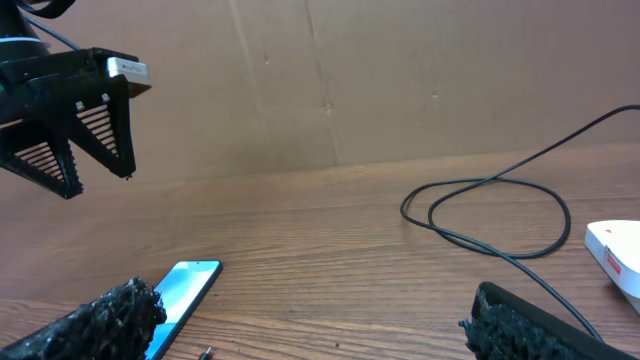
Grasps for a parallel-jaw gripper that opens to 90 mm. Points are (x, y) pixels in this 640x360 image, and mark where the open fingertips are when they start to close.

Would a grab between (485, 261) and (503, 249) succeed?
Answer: Yes

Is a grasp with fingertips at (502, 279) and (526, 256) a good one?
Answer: Yes

